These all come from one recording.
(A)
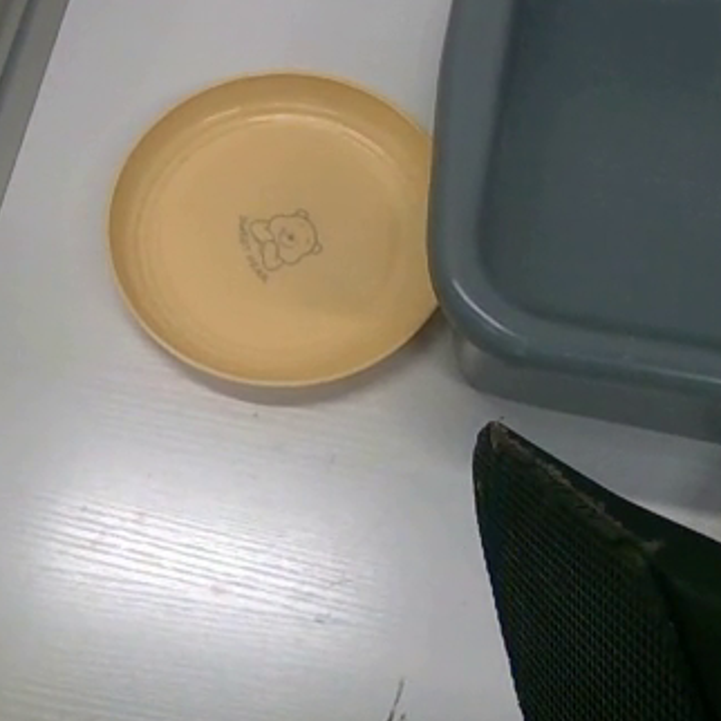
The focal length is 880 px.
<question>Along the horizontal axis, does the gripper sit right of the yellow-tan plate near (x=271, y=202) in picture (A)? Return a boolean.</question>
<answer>false</answer>
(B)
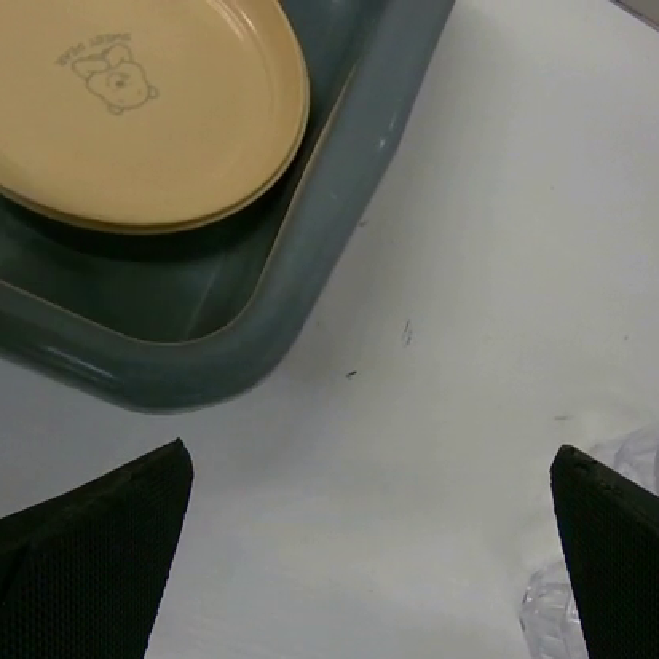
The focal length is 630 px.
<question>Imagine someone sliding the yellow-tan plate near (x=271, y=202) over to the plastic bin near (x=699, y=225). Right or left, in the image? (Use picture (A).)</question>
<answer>right</answer>
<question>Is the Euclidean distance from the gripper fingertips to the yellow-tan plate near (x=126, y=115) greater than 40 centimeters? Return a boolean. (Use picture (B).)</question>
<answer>false</answer>
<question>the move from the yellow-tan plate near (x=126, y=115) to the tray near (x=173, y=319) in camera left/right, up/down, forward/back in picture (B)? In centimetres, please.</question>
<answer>right 2.2 centimeters, down 10.6 centimeters and forward 0.9 centimeters</answer>
